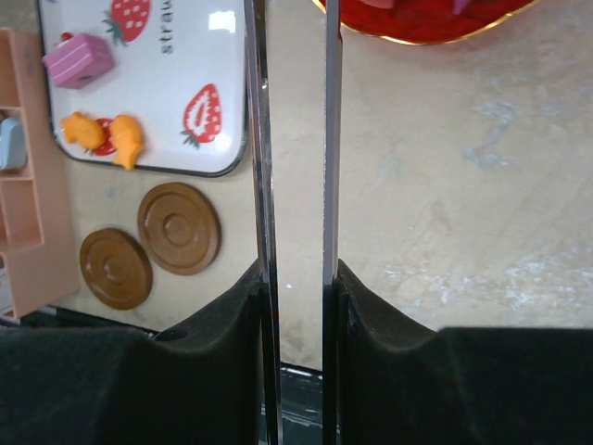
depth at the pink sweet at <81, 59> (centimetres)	38
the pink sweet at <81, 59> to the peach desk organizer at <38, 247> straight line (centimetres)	23
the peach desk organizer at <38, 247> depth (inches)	17
